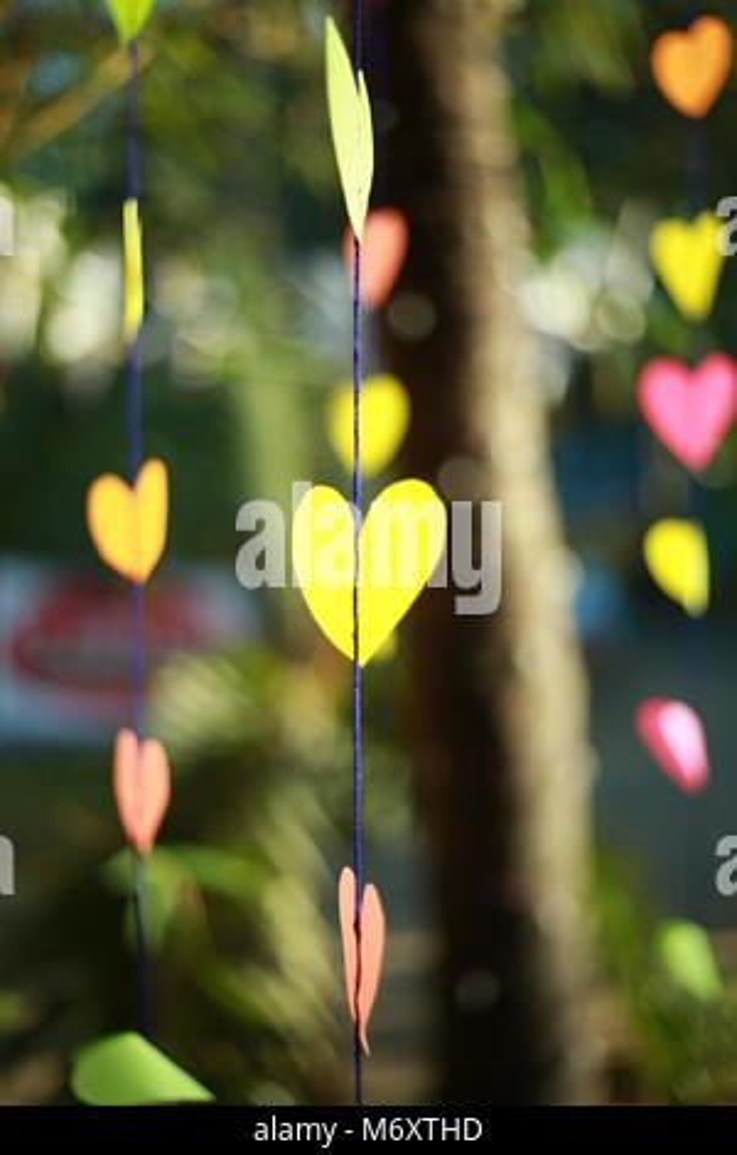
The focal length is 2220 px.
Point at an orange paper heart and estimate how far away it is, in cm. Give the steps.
Position in the image: (369, 949)
Opposite edges: (350, 868), (367, 1053)
Size in pixels = sqrt((367 - 350)^2 + (1053 - 868)^2) = 186 px
Physical size: about 7.1 cm
Depth = focal length * physical size / size in pixels = 2220 * 7.1 / 186 = 84.7 cm
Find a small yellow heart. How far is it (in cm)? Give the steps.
Position in the image: (379, 561)
Opposite edges: (325, 632), (413, 482)
Size in pixels = sqrt((413 - 325)^2 + (632 - 482)^2) = 174 px
Physical size: about 6.6 cm
Depth = focal length * physical size / size in pixels = 2220 * 6.6 / 174 = 84.2 cm
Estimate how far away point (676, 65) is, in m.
1.04
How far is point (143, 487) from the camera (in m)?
0.90
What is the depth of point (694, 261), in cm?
105.6
